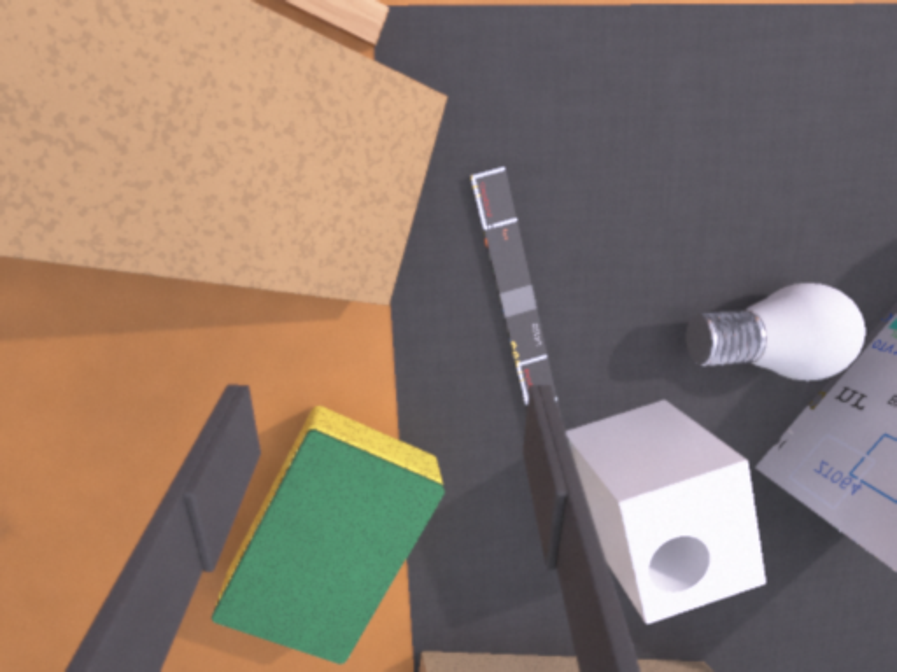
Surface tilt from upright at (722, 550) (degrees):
90
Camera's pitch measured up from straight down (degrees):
16
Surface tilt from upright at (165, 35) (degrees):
56
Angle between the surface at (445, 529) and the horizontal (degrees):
0
